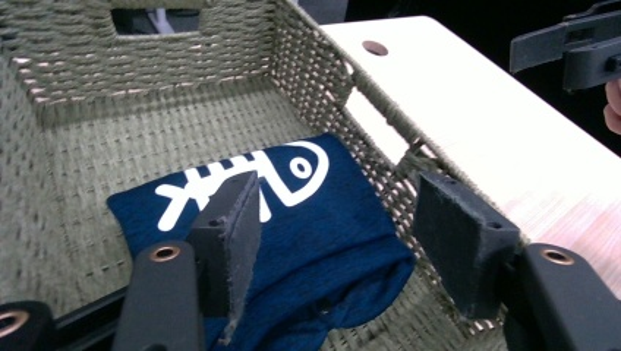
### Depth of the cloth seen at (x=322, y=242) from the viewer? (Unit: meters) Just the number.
0.245

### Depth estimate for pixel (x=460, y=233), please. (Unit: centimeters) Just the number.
7.7

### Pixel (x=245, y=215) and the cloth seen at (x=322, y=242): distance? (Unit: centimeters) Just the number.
16.9

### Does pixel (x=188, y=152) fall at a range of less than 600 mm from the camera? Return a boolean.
True

